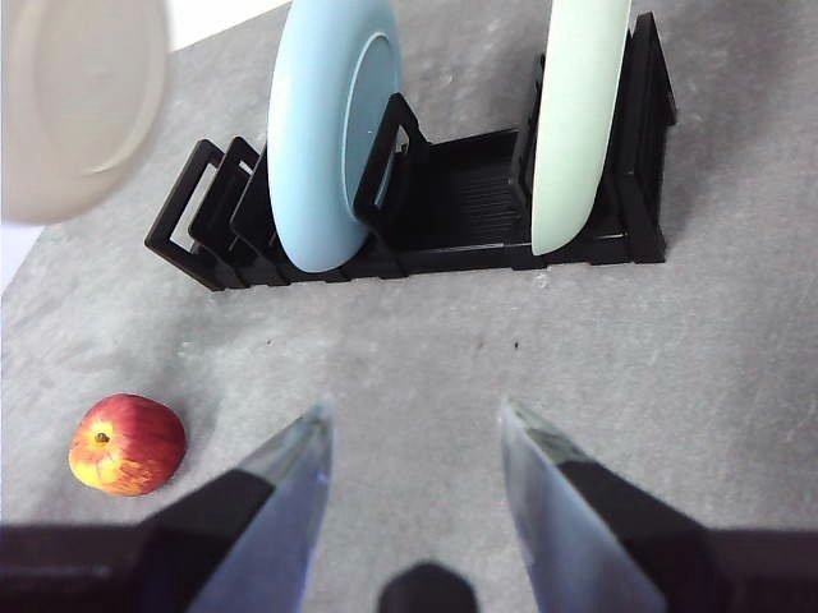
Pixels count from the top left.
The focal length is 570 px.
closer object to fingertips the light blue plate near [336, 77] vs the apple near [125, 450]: The light blue plate.
